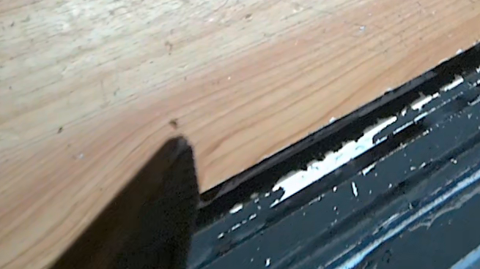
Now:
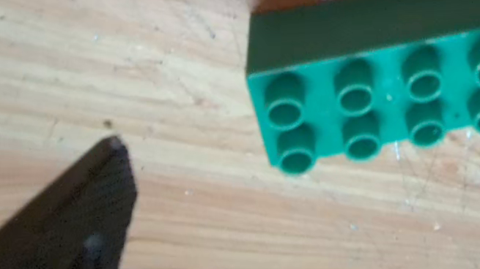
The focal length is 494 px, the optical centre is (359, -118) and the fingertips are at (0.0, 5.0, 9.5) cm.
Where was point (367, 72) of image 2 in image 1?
out of view
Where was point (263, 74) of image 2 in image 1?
out of view
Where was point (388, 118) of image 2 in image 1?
out of view
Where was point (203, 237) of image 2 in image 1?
[267, 106]
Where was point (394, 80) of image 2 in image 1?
out of view
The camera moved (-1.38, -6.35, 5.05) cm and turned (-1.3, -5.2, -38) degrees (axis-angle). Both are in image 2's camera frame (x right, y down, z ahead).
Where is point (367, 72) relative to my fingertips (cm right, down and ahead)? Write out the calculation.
Same point in image 1: out of view, so can't triangulate
Depth by eye ≈ 11.4 cm
Right of the camera ≈ 0.2 cm
Down from the camera ≈ 4.1 cm
From the fingertips = (right, down, depth) - fingertips = (0.2, 4.1, 11.4) - (0.0, 5.0, 9.5) = (0.2, -0.9, 1.9) cm
Would closing now pinch that exact spot? no
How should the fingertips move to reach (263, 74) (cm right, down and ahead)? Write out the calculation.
Same point in image 1: out of view, so can't triangulate
Depth by eye ≈ 11.2 cm
Right of the camera ≈ -2.2 cm
Down from the camera ≈ 4.1 cm
From the fingertips = (right, down, depth) - fingertips = (-2.2, 4.1, 11.2) - (0.0, 5.0, 9.5) = (-2.2, -0.9, 1.7) cm
Would closing now pinch that exact spot? no
